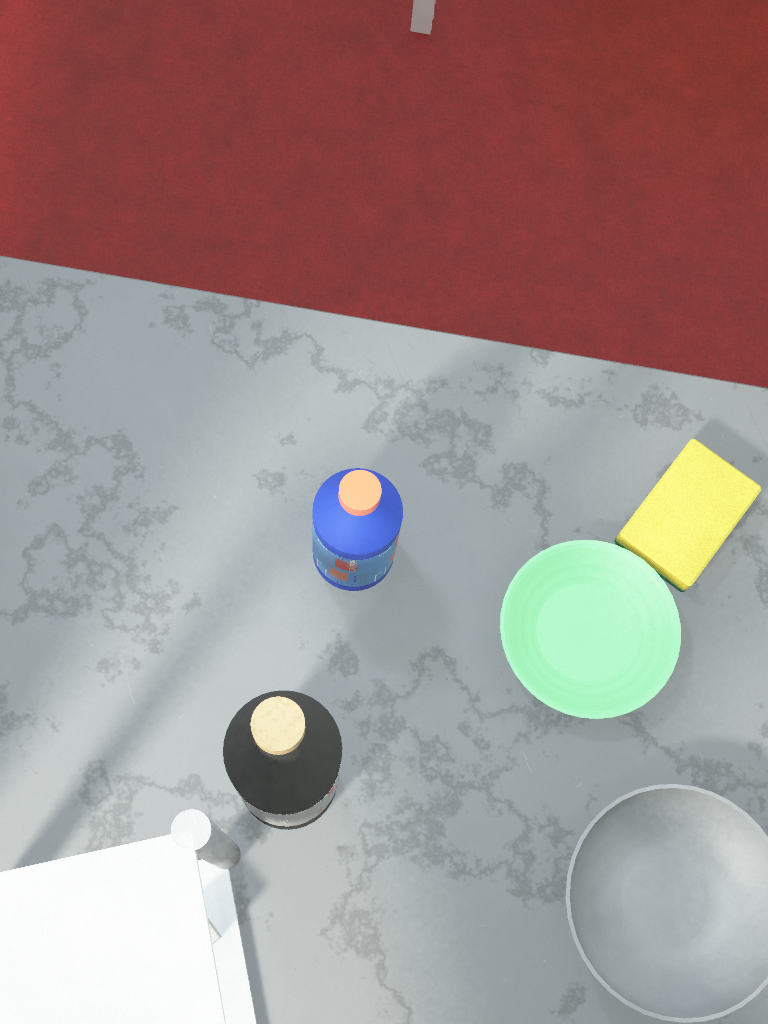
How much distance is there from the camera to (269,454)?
1074 mm

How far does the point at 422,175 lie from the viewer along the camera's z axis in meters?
2.184

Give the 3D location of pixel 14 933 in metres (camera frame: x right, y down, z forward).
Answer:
(-0.195, 0.222, 0.675)

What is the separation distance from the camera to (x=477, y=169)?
219.3cm

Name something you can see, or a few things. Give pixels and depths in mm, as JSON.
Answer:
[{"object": "bottle", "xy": [284, 758], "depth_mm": 739}]

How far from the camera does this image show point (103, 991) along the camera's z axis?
0.669 metres

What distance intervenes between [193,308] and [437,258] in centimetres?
108.7

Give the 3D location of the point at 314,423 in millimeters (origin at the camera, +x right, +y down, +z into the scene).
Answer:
(-59, -75, 1084)

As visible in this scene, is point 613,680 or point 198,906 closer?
point 198,906

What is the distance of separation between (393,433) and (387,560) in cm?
13.9

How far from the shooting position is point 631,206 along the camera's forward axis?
86.11 inches

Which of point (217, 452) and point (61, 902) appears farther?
point (217, 452)

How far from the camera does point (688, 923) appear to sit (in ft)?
3.193

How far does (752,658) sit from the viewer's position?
1.042m

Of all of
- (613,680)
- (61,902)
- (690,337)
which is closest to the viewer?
(61,902)

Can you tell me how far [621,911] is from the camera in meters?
0.973

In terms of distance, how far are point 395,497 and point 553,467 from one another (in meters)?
0.196

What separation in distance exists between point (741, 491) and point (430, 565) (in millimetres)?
265
